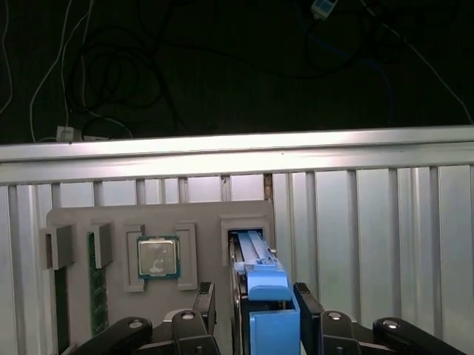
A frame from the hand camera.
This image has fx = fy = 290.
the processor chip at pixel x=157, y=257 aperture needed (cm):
3.5
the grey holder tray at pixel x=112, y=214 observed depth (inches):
10.2
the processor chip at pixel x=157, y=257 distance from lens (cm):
25.1
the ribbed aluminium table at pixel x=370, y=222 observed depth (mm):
274
